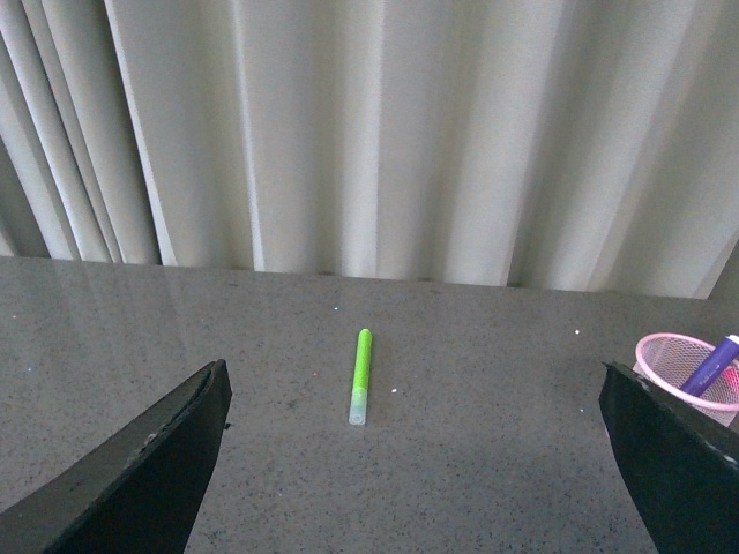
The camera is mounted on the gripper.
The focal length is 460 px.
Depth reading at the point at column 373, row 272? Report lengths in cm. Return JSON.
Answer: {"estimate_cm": 67}
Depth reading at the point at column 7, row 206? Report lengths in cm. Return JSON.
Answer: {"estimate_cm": 67}
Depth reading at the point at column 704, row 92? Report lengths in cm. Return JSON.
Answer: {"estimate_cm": 55}
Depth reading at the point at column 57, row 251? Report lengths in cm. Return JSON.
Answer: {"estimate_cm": 69}
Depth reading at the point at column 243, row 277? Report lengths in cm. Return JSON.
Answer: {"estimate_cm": 67}
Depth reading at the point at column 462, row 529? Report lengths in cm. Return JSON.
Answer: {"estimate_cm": 35}
